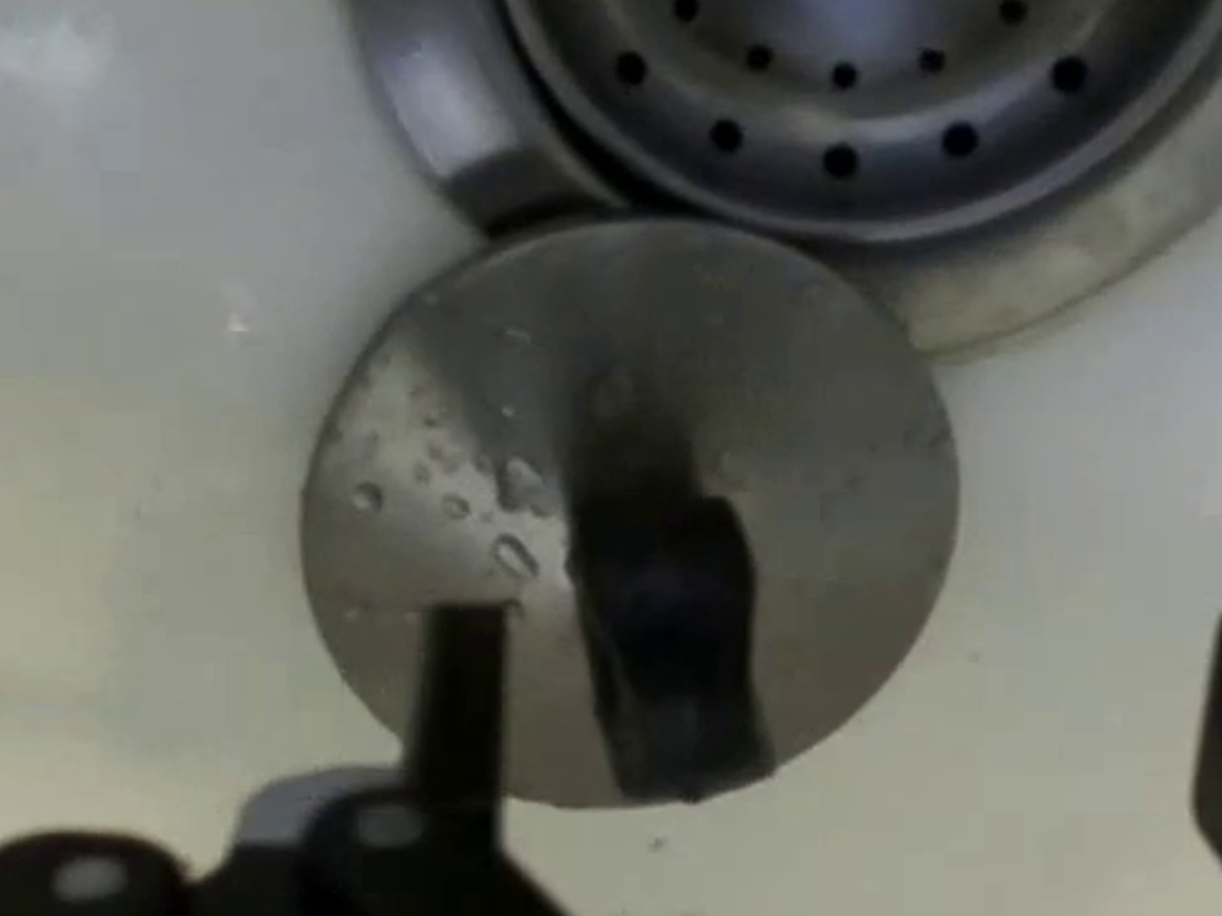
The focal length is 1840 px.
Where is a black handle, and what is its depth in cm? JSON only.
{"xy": [666, 648], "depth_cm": 18.1}
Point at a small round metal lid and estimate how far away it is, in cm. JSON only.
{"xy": [430, 475], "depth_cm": 20.2}
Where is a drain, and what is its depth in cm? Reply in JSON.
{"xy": [866, 11], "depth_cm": 19.3}
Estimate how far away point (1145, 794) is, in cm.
25.0
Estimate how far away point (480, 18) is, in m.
0.187
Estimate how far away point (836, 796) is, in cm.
24.7
